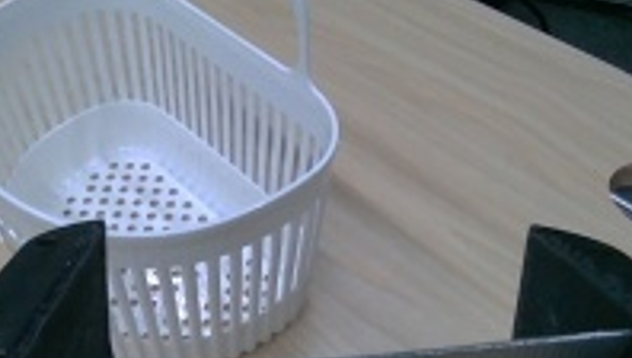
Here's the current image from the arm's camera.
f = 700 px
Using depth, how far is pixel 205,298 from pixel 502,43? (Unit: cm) about 29.5 centimetres
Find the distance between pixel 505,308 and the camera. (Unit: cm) about 31.8 centimetres
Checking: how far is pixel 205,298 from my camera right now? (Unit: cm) about 24.3 centimetres
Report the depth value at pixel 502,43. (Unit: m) about 0.458 metres
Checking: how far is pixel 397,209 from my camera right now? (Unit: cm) about 35.5 centimetres
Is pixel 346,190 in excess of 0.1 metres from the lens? yes
